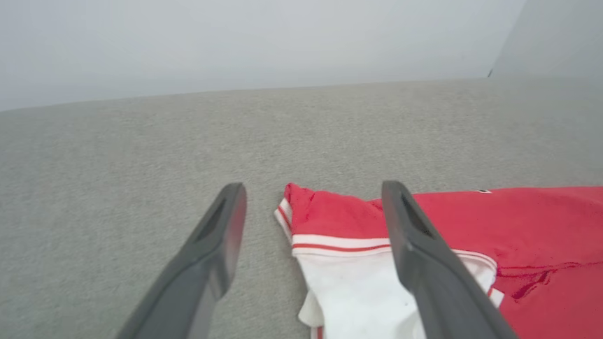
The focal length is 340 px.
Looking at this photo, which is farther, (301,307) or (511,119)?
(511,119)

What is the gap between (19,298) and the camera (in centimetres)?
25.5

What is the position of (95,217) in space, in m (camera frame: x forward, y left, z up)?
(0.304, 0.175, -0.041)

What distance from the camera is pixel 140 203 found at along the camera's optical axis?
31.8 cm

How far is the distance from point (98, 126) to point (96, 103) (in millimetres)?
48

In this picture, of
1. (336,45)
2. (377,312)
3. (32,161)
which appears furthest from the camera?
(336,45)

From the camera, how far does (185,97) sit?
44.1cm

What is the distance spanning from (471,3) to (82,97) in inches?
29.23

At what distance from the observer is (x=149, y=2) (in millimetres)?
500

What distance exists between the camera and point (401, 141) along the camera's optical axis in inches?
15.91

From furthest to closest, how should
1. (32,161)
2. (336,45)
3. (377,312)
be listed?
(336,45)
(32,161)
(377,312)

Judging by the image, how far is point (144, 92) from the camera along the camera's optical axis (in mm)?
603

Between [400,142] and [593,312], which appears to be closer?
[593,312]

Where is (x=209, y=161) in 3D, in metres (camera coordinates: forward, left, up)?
(0.357, 0.094, 0.009)

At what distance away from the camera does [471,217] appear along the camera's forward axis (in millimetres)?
325

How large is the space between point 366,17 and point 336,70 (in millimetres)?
117

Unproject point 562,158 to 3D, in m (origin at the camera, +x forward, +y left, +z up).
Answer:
(0.422, -0.334, 0.013)

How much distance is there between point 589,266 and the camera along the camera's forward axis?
309 mm

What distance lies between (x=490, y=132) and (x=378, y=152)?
0.172 m

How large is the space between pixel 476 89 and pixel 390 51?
0.715 ft

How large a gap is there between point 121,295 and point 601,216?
0.450m

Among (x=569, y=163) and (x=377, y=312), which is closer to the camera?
(x=377, y=312)

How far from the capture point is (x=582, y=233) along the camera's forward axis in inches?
12.78
